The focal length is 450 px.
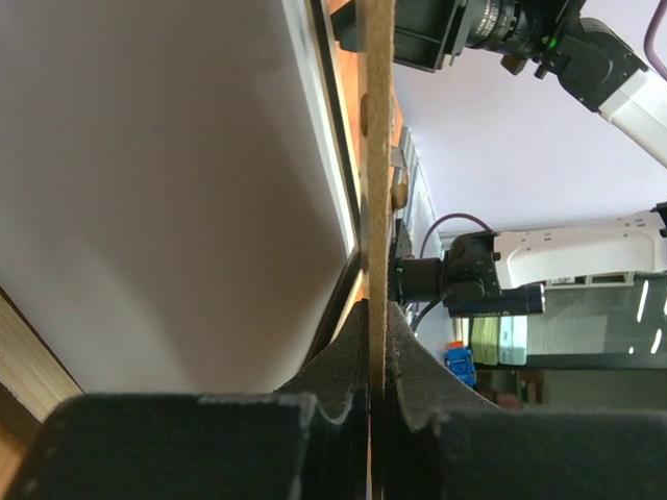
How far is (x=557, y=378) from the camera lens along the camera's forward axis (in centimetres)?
444.3

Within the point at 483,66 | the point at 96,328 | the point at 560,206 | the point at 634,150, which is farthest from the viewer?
the point at 560,206

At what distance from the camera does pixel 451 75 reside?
713mm

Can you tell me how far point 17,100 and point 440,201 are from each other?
82.6 cm

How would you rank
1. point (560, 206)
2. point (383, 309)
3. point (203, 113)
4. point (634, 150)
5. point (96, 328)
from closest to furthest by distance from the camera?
1. point (383, 309)
2. point (96, 328)
3. point (203, 113)
4. point (634, 150)
5. point (560, 206)

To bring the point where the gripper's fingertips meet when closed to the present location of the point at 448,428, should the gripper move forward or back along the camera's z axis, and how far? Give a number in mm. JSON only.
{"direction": "back", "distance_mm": 115}

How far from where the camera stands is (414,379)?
0.08 meters

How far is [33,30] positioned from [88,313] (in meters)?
0.12

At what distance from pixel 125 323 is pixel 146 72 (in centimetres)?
12.8

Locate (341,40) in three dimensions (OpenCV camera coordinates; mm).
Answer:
(7, -165, 356)

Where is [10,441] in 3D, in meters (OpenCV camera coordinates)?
(-0.119, 0.071, 0.179)

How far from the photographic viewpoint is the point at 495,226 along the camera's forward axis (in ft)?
3.14

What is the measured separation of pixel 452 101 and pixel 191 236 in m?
0.61

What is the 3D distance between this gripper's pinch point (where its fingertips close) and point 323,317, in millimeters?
279

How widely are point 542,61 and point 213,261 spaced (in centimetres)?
33.9

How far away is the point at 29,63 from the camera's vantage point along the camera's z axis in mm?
187

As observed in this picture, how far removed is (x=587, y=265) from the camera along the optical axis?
51.2 centimetres

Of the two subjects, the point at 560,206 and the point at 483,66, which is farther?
the point at 560,206

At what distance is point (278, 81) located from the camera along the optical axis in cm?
37.1

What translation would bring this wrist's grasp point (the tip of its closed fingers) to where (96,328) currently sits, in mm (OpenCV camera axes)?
(-118, 16, 59)

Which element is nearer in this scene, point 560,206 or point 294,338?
point 294,338

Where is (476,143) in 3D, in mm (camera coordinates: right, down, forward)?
(263, -196, 804)

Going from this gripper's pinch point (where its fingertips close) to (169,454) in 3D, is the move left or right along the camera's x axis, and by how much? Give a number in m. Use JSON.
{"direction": "left", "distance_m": 0.026}

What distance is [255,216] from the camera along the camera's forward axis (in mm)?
330

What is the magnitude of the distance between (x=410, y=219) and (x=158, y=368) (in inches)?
22.31

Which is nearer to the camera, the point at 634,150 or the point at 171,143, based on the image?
the point at 171,143

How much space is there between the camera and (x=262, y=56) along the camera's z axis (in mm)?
350
